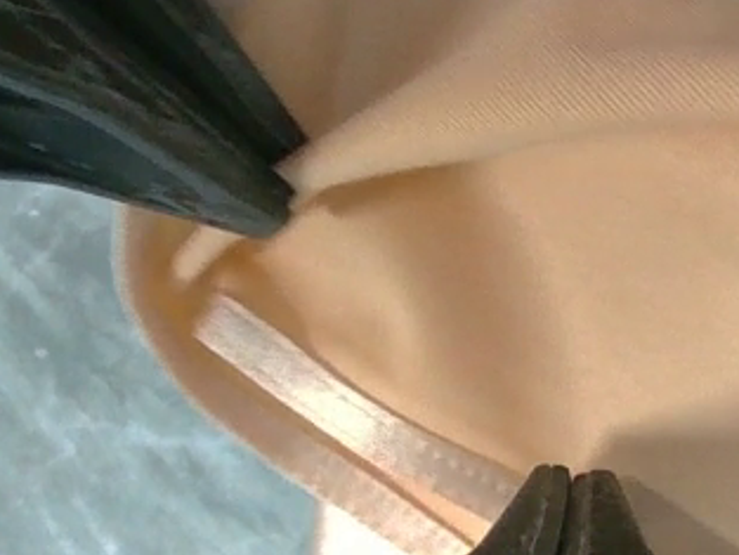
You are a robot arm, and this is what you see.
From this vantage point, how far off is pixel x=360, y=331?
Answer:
around 0.159 m
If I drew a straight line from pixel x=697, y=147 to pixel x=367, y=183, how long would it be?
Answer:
around 0.050 m
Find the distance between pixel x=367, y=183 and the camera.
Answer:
around 0.150 m
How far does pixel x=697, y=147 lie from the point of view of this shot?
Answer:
around 0.119 m
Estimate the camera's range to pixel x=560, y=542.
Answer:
around 0.108 m
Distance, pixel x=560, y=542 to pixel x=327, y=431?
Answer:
around 0.064 m
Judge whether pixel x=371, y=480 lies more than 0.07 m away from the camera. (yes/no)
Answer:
yes
